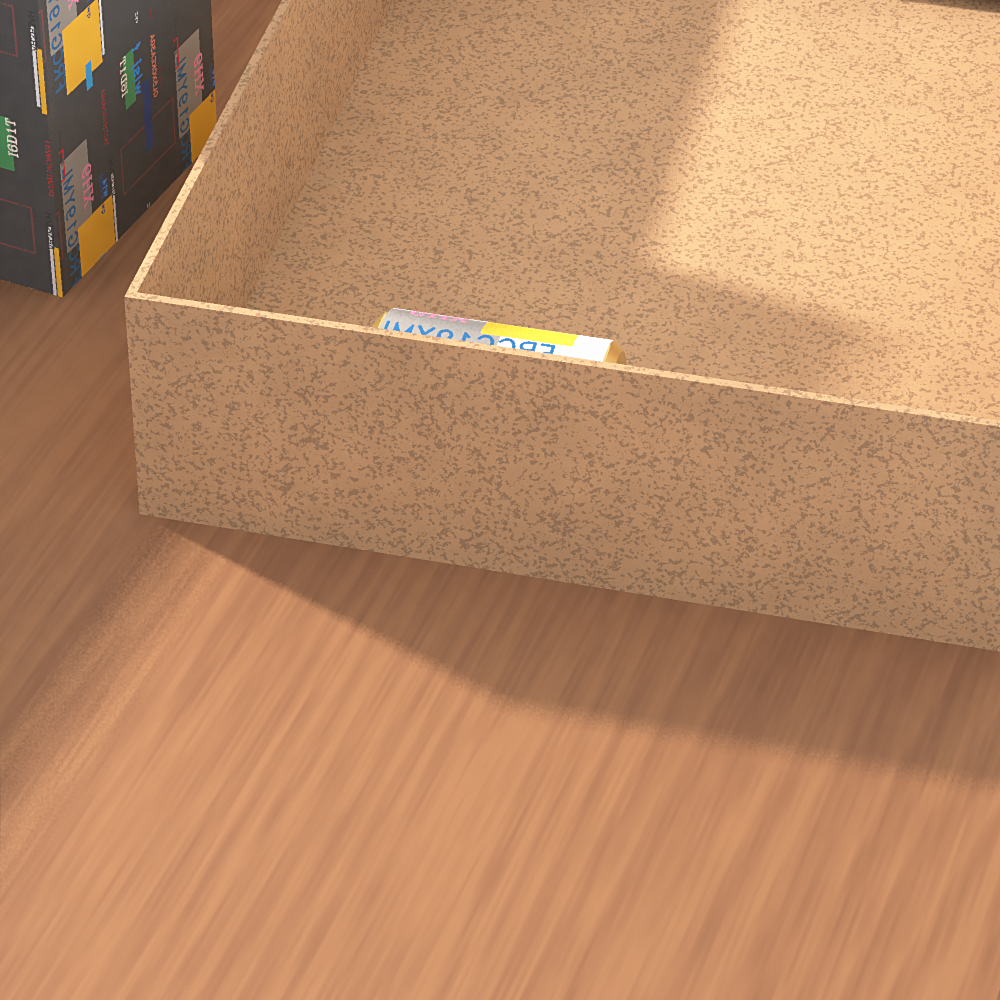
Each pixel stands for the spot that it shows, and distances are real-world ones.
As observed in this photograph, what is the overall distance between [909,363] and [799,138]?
19.5 centimetres

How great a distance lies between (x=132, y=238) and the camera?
1615 mm

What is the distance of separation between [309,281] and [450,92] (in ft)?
0.60

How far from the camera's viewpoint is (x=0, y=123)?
152.4cm

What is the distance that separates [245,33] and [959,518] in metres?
0.59

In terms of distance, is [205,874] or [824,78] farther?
[824,78]

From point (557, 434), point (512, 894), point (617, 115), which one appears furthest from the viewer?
point (617, 115)

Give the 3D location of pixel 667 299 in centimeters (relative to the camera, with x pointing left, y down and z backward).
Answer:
(-8.1, -9.7, -157.8)

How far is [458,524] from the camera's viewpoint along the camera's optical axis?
1414 mm

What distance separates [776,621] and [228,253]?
1.046 feet

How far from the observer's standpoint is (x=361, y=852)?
129.4 cm

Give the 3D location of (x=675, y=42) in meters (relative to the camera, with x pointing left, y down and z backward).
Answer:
(-0.095, -0.247, -1.759)

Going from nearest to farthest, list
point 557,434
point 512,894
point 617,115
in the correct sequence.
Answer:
point 512,894 → point 557,434 → point 617,115

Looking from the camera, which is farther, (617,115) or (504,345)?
(617,115)

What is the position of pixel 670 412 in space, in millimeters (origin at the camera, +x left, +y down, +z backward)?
(-71, -36, -1350)

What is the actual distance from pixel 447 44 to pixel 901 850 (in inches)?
24.57

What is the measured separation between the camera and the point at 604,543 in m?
1.40

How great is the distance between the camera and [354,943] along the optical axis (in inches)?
49.48

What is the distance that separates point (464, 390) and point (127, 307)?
0.15 meters

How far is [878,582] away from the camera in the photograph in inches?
54.43

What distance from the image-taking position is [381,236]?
1615mm

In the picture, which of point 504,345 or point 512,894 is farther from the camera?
point 504,345

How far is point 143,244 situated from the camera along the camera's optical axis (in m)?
1.61
